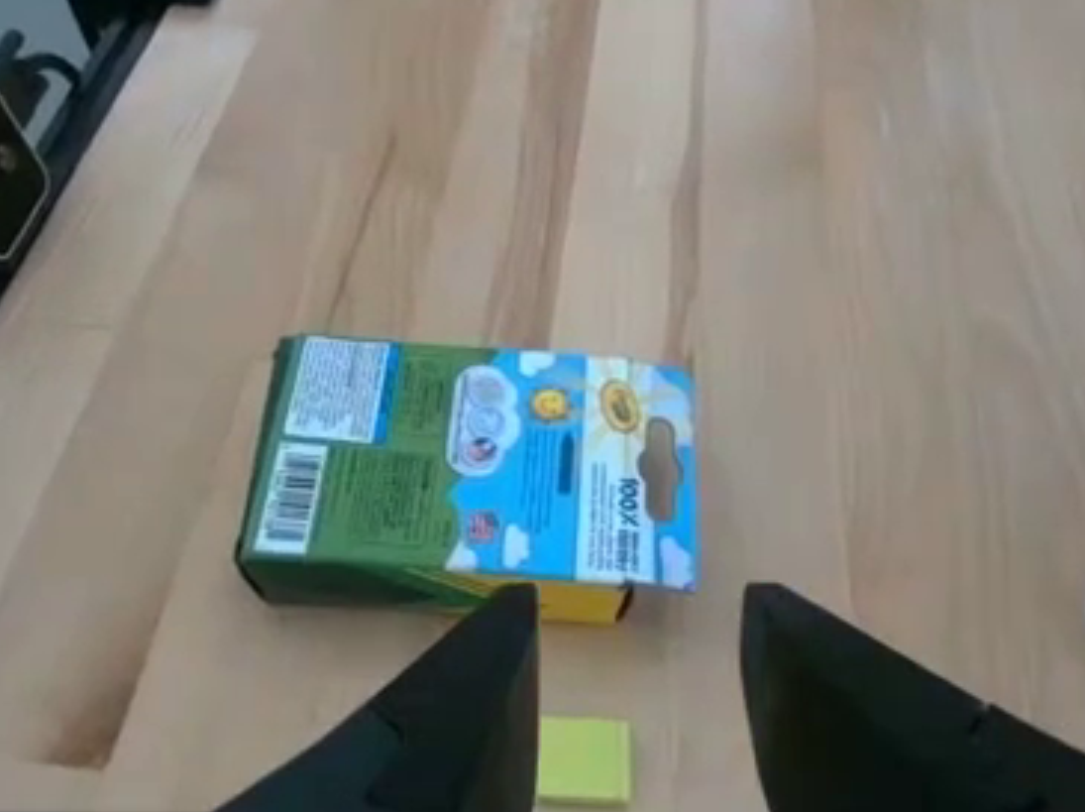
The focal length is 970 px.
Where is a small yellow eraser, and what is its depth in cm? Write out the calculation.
Pixel: (584, 777)
Opposite edges: (582, 718), (582, 804)
Size in pixels = 804 - 718 = 86 px
Actual size ~ 2.1 cm
Distance = focal length * actual size / size in pixels = 970 * 2.1 / 86 = 23.7 cm
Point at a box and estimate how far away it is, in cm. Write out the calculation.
Pixel: (471, 468)
Opposite edges: (256, 467), (695, 493)
Size in pixels = sqrt((695 - 256)**2 + (493 - 467)**2) = 440 px
Actual size ~ 11.6 cm
Distance = focal length * actual size / size in pixels = 970 * 11.6 / 440 = 25.6 cm
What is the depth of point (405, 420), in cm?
26.2
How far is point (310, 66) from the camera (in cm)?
39.0
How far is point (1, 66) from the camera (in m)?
0.322
